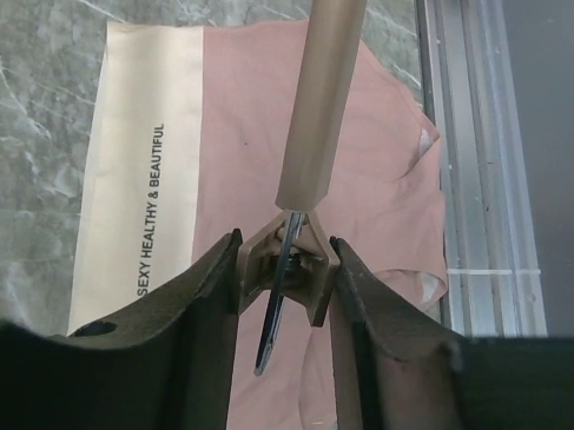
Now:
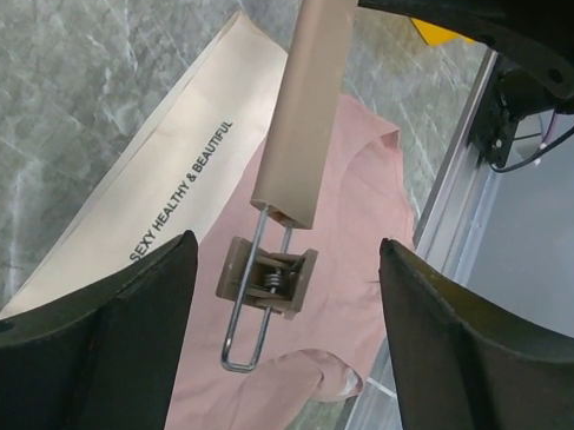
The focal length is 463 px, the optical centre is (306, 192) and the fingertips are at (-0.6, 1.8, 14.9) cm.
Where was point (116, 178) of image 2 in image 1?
[87, 236]
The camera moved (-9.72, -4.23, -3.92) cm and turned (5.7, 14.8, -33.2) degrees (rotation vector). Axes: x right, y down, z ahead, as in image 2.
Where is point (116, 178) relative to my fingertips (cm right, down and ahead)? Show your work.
Match in image 1: (87, 236)
Lens distortion: small
Corrected for the turn = (87, 236) rotated by (-5.7, -14.8, 33.2) degrees = (-77, 103)
Parallax in x = -77 - 116 = -193 px
Pixels from centre = -77 - 306 = -383 px
Depth = (focal length * move right - pixels from centre * move ahead) / parallax = (463 * (-9.72) - (-383) * (-3.92)) / (-193) = (-4500.36 - 1501.36) / (-193) = -6001.72 / (-193) = 31.1 cm
Right of the camera = (x - centre x) * depth / focal length = (116 - 306) * 31.1 / 463 = -12.8 cm
Down from the camera = (y - centre y) * depth / focal length = (178 - 192) * 31.1 / 463 = -0.9 cm
Offset = (right, down, depth) - fingertips = (-12.8, -0.9, 31.1) - (-0.6, 1.8, 14.9) = (-12.2, -2.7, 16.2) cm
If I closed now, would that point be between the fingertips? no
